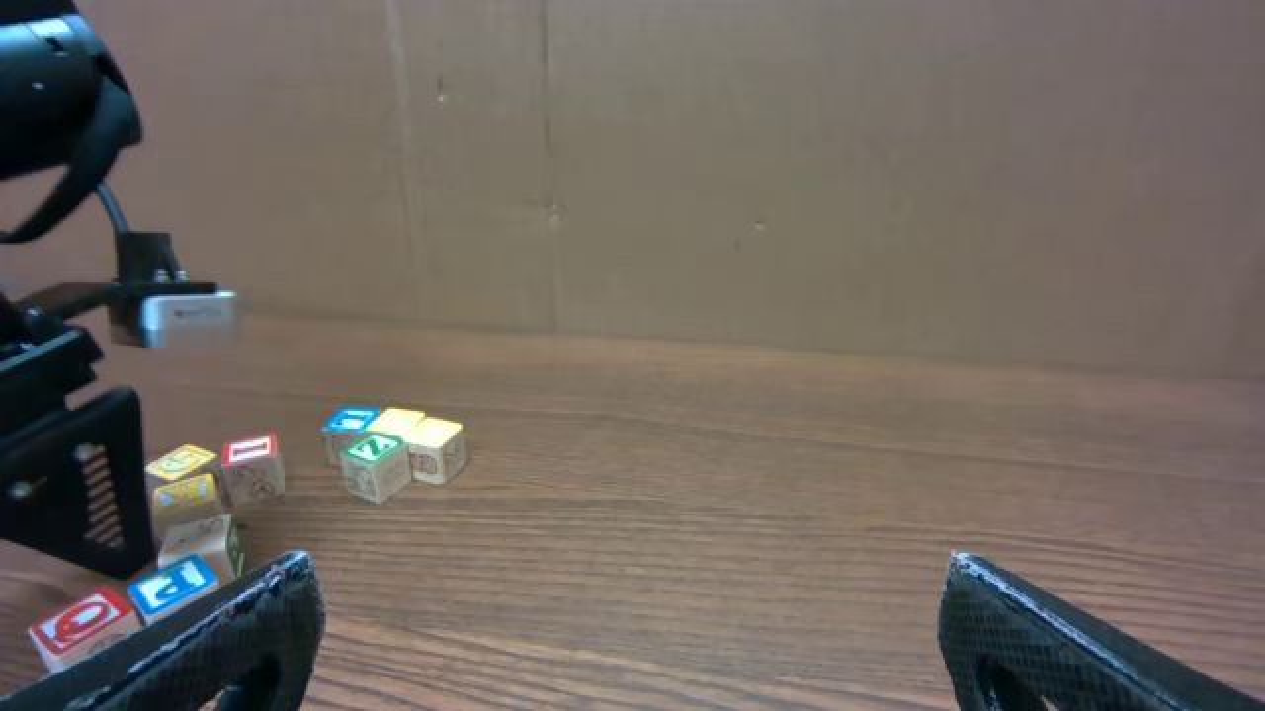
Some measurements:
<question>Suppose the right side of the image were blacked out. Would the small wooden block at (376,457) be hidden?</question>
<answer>No.</answer>
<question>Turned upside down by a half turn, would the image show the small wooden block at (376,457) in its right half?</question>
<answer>Yes.</answer>
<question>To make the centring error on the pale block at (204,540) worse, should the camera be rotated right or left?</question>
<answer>Right.</answer>
